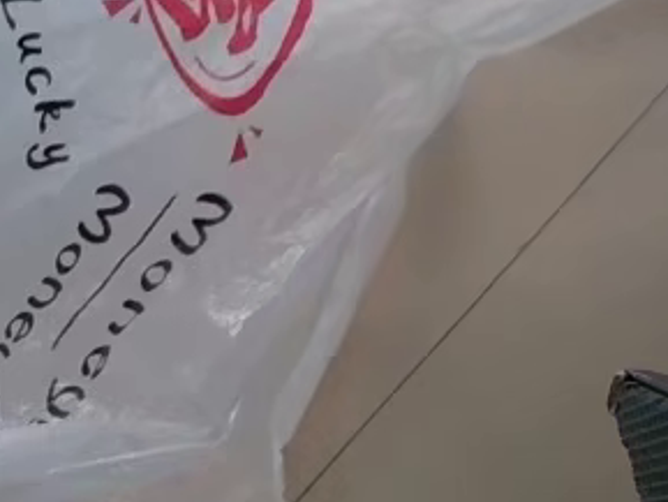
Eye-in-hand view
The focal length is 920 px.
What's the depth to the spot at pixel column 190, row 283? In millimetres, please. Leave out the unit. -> 183
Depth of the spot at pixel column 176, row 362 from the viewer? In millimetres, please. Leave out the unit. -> 180
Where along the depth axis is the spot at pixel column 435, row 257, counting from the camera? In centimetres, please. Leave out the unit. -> 19.2
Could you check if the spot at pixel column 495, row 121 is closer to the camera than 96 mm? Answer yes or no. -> no
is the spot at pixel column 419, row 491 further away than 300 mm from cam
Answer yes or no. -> no
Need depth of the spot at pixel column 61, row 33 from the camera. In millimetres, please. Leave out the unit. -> 179
